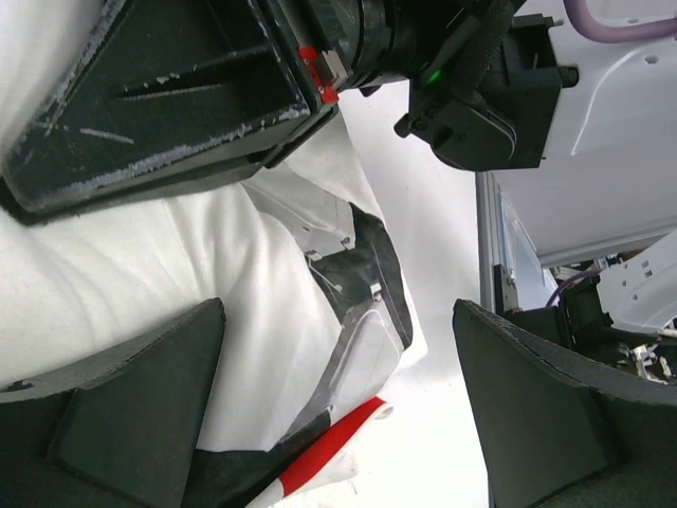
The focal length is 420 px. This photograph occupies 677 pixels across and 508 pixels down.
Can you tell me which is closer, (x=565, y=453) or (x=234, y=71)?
(x=565, y=453)

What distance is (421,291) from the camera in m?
0.37

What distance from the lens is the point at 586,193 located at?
0.72 m

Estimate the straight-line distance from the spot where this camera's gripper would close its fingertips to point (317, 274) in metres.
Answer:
0.04

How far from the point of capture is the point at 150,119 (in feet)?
0.37

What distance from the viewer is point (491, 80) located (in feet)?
0.69

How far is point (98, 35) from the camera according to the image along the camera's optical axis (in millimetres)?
107

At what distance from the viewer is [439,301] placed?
394 millimetres

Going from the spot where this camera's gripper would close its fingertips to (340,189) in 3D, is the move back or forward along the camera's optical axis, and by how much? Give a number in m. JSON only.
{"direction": "forward", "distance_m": 0.060}

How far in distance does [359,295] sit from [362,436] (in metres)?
0.10

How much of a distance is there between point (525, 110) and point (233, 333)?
0.18 meters

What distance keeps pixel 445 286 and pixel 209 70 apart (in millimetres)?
338

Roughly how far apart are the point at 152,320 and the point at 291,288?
0.171 ft

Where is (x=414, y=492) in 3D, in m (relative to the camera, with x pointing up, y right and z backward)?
(-0.157, 0.049, -0.279)

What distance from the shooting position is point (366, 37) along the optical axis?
0.553ft

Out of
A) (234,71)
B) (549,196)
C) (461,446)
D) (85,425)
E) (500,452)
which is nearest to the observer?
(85,425)

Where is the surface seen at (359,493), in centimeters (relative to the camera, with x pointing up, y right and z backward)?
(-13.2, 1.0, -23.4)

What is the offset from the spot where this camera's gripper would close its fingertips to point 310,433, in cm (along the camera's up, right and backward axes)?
(-4.9, -1.0, -1.0)

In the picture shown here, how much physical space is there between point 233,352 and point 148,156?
72mm

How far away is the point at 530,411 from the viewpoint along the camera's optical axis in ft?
0.29

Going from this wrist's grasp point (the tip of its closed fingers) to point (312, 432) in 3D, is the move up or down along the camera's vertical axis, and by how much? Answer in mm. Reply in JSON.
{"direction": "down", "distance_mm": 49}

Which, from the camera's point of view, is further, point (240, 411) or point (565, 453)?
point (240, 411)

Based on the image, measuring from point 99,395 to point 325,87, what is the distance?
0.349 feet

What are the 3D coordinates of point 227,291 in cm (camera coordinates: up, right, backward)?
(-1.2, -4.2, -15.5)

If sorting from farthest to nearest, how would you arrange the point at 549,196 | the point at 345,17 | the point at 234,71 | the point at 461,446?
the point at 549,196 > the point at 461,446 > the point at 345,17 > the point at 234,71

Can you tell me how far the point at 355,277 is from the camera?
7.83 inches

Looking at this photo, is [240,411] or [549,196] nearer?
[240,411]
